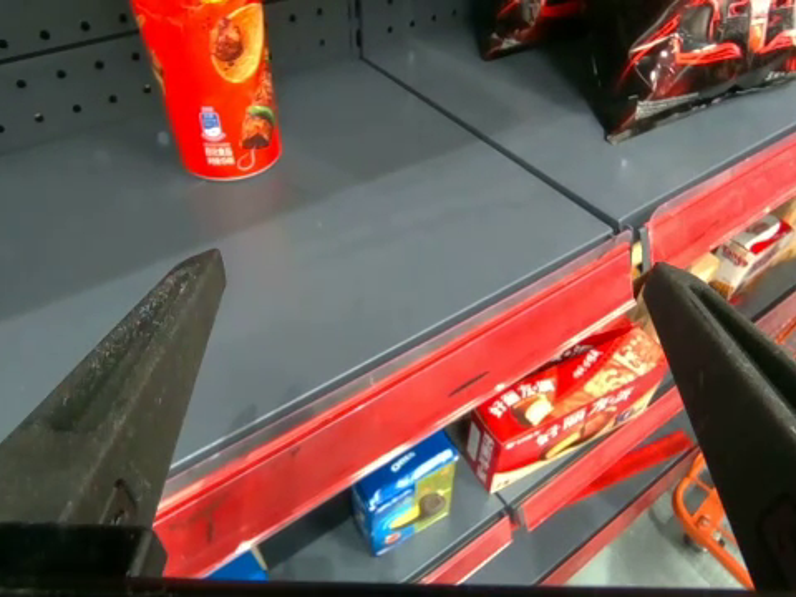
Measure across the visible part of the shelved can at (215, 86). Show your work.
True size ≈ 6.0 cm
Opposite edges: (163, 93), (271, 79)
Size in pixels = √((271 − 163)² + (93 − 79)²) = 109 px
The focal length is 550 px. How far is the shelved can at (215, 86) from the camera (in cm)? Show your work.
Depth = focal length × true size ÷ size in pixels = 550 × 6.0 ÷ 109 = 30.3 cm
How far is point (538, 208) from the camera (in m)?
0.325
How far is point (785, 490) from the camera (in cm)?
8.0
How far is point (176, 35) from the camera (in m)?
0.277
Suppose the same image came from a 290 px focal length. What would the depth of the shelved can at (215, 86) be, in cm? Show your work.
Depth = focal length × true size ÷ size in pixels = 290 × 6.0 ÷ 109 = 16.0 cm
